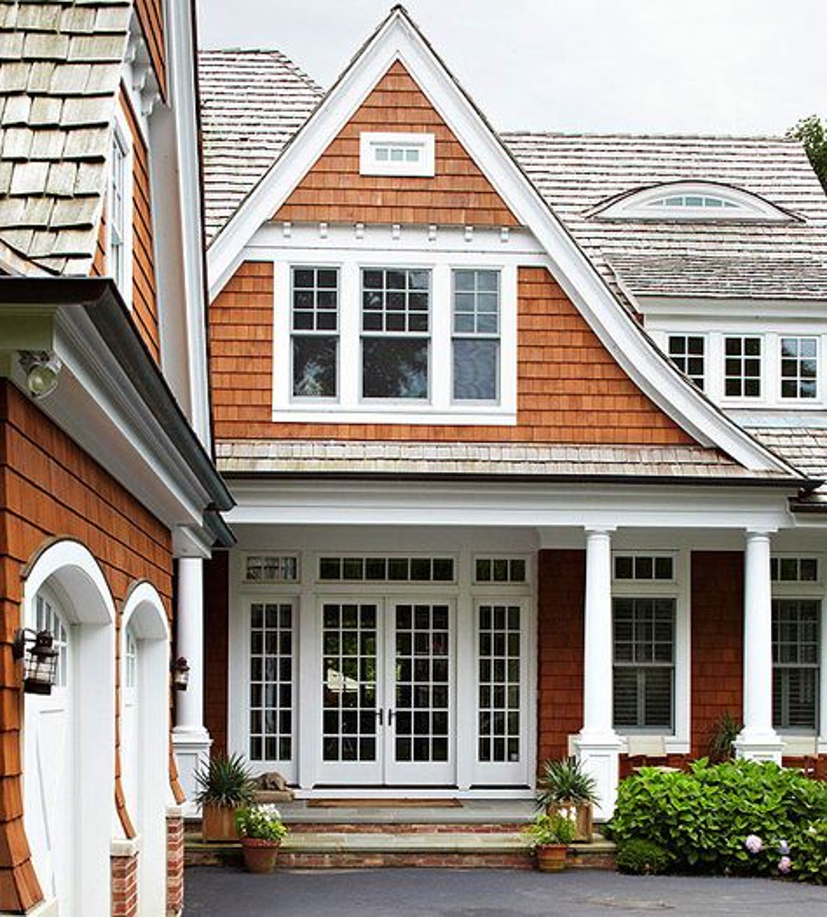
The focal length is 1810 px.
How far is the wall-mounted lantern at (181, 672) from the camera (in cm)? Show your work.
Edge pixels: (180, 656), (180, 691)
Actual size ≈ 28.6 cm
Apparent size = 691 - 656 = 35 px
Distance from the camera = focal length × actual size / apparent size = 1810 × 28.6 / 35 = 1479.0 cm
